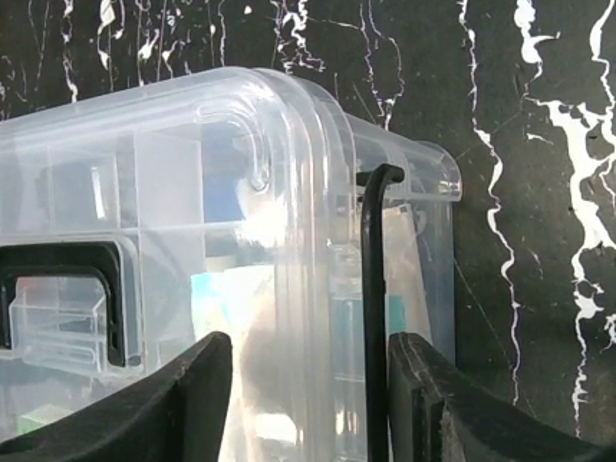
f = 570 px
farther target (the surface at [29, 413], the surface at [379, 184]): The surface at [29, 413]
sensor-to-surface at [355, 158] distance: 15.5 cm
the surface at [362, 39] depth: 28.1 cm
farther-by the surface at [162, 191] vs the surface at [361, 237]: 2.3 cm
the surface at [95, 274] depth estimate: 18.4 cm
